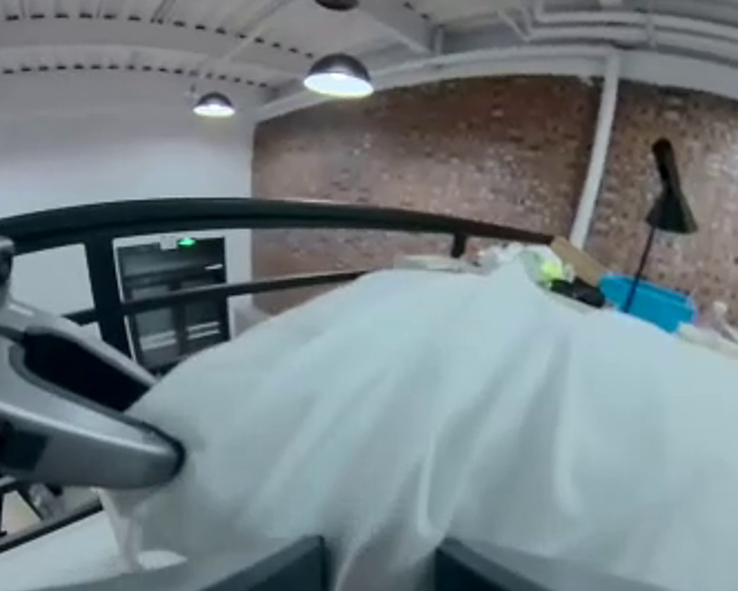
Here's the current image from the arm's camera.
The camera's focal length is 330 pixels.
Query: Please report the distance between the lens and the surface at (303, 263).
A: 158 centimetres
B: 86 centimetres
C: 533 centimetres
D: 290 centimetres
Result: C
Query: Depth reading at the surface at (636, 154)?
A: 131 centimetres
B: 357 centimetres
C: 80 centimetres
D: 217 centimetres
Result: D
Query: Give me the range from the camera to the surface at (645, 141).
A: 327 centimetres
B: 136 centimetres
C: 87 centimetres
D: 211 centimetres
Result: D
